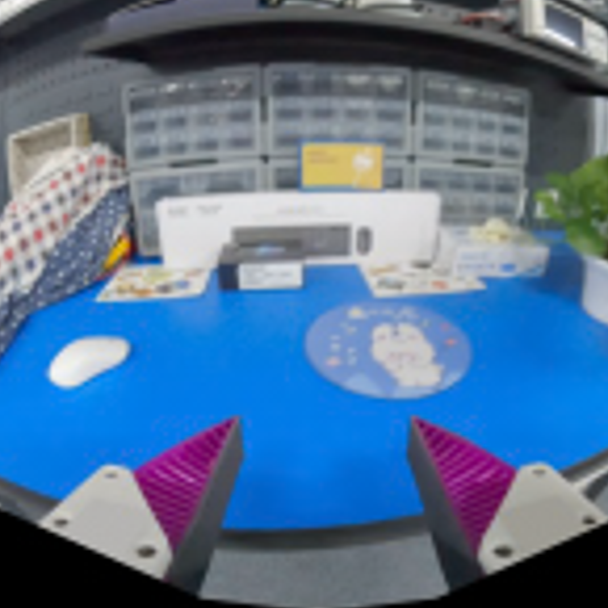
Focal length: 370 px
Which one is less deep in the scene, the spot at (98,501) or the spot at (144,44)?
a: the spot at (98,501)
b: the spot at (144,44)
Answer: a
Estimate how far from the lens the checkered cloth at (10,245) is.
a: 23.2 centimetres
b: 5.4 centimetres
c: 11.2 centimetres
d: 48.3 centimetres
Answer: d
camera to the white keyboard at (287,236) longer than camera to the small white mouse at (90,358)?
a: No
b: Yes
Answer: b
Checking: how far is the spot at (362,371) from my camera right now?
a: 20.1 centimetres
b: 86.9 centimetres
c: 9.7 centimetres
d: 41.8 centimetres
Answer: d
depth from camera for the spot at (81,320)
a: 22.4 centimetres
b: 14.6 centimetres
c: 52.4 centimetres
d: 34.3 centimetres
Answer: c
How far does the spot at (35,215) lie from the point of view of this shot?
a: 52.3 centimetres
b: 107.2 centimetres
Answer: a
